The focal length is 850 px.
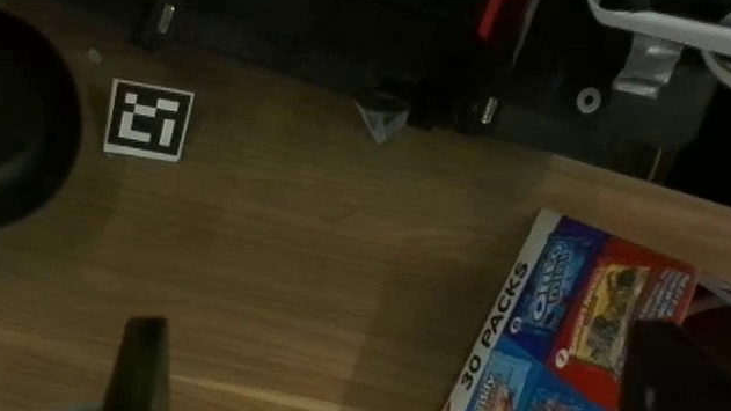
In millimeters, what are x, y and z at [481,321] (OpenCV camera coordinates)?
(107, 111, 831)

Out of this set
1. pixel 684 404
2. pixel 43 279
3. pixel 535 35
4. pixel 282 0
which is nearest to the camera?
pixel 684 404

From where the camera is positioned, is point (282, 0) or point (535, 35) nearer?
point (282, 0)

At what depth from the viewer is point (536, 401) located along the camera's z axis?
71.8cm

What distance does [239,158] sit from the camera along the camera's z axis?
73.1 centimetres

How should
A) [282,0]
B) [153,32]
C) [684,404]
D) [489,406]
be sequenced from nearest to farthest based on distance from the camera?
[684,404], [153,32], [282,0], [489,406]

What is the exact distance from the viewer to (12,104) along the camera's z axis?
65.1cm

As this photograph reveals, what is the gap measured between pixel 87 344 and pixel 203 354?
105 millimetres

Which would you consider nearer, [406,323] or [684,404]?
[684,404]

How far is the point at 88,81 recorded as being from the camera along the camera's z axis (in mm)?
669

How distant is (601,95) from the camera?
68.7cm

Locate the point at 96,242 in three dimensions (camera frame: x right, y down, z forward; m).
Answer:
(-0.234, 0.032, 0.714)

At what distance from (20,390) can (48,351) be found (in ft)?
0.15

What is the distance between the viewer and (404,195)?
0.78 m

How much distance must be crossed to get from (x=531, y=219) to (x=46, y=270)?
0.44 m

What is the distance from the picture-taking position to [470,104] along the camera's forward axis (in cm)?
61.6

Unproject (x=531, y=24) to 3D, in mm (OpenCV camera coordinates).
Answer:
(115, -128, 631)

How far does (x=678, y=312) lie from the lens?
61.9 centimetres

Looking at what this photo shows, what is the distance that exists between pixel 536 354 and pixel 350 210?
0.20 metres

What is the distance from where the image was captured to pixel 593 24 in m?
0.67

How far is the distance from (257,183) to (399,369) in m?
0.23

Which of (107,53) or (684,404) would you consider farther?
(107,53)

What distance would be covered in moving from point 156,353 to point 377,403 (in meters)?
0.71
